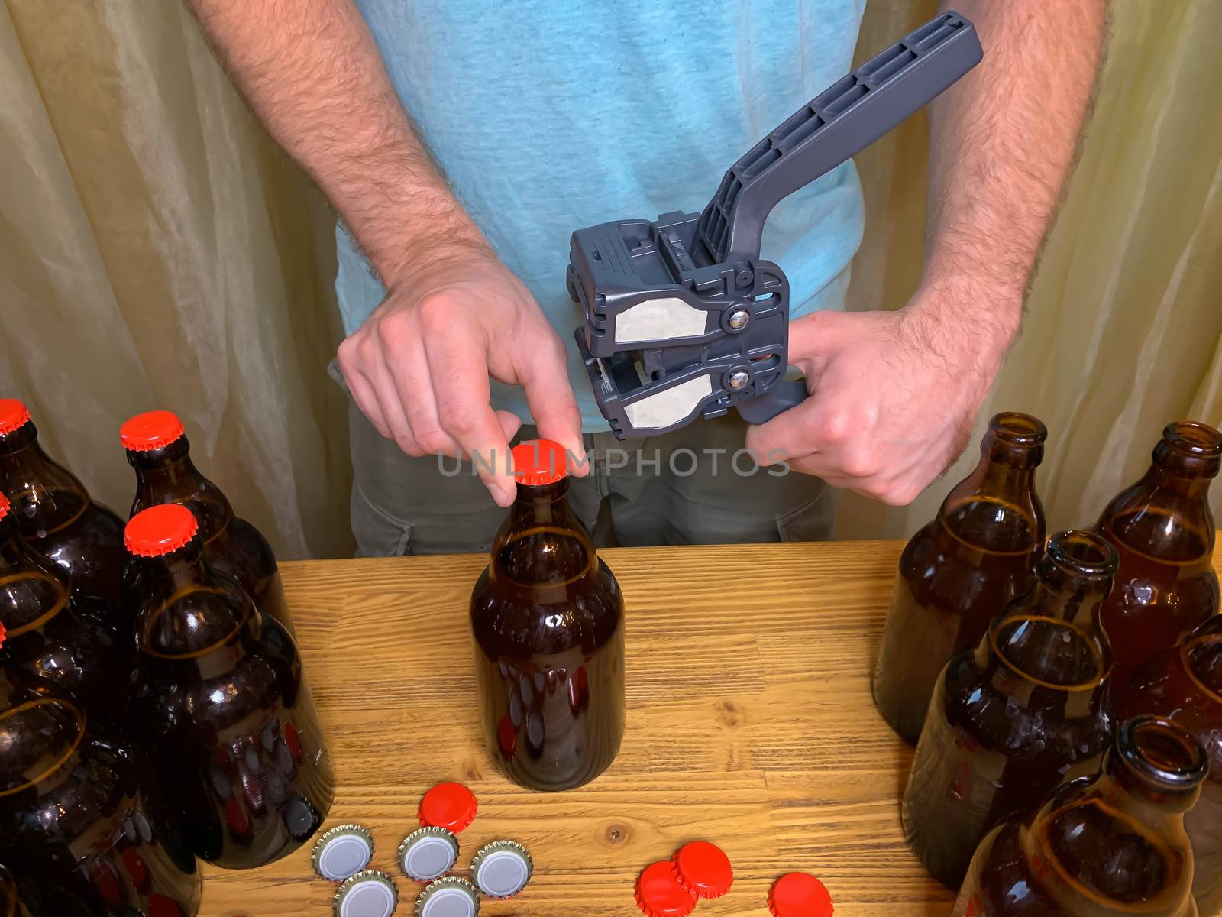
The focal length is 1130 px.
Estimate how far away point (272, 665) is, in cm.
58.4
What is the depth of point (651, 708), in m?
0.707
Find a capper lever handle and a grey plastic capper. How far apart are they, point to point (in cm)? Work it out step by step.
Capper lever handle: at (834, 132), depth ≈ 58.9 cm
Grey plastic capper: at (714, 266), depth ≈ 58.8 cm
Offset across the image ≈ 9.4 cm
Depth offset = 58.9 - 58.8 = 0.1 cm
Total distance = sqrt(offset across the image^2 + depth offset^2) = sqrt(9.4^2 + 0.1^2) = 9.4 cm
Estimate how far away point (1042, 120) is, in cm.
80.9
